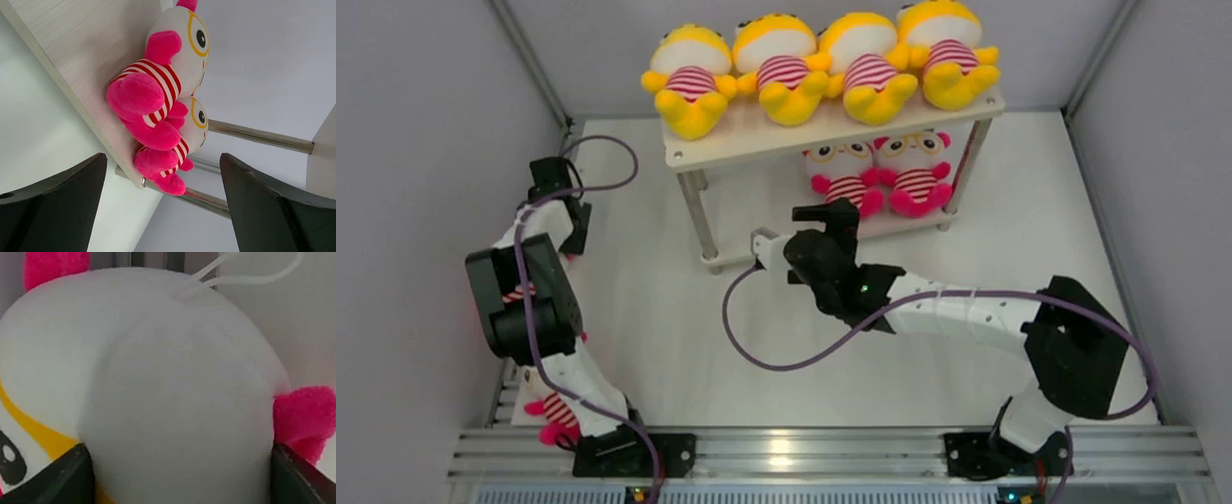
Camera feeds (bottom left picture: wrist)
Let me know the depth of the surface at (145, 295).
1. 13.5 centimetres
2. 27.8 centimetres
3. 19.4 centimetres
1
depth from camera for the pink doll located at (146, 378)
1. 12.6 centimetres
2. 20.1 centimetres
1
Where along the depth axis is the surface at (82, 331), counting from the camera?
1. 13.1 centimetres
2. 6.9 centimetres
1
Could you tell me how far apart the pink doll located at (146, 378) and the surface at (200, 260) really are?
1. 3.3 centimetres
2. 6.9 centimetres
2
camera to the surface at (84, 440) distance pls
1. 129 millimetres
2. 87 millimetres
1
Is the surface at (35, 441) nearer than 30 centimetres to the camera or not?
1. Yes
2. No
1
